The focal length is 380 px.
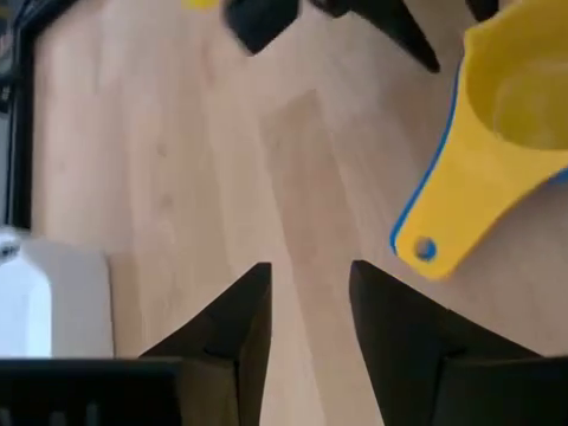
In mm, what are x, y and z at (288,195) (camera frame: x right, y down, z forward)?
(3, -12, 260)

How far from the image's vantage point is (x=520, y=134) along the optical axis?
7.64 inches

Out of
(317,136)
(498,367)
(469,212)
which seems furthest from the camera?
(317,136)

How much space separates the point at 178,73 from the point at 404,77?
20.6cm

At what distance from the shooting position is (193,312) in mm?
277

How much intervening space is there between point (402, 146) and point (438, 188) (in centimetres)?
6.7

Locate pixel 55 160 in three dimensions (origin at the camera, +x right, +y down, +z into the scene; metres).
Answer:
(-0.252, -0.058, 0.416)

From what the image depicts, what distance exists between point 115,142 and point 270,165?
18.5cm

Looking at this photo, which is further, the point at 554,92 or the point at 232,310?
the point at 554,92

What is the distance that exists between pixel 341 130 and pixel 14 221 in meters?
0.369

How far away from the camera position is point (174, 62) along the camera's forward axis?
0.352 metres

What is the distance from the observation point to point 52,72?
0.462 meters

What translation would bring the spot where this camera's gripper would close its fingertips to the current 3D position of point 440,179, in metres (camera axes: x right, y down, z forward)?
(0.060, -0.035, 0.058)

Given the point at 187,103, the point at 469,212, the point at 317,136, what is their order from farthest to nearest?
the point at 187,103 > the point at 317,136 > the point at 469,212

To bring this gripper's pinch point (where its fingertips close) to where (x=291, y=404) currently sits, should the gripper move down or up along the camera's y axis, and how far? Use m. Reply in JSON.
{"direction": "down", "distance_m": 0.093}

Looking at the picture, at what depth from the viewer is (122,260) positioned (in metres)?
0.327

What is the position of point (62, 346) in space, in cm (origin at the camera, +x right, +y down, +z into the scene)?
(-15.8, 9.5, 26.8)

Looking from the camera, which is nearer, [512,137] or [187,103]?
[512,137]

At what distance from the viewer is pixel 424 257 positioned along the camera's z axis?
0.172 m

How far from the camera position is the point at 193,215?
0.977 ft

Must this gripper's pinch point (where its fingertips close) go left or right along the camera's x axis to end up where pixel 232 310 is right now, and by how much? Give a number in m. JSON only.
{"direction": "left", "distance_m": 0.019}

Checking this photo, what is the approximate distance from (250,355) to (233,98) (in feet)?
0.869

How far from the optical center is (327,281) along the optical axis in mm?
232

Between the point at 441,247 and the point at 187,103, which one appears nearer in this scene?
the point at 441,247

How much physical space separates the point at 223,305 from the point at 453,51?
218 mm

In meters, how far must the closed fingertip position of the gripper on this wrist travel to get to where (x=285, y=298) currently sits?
0.138

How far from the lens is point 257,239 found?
264 mm
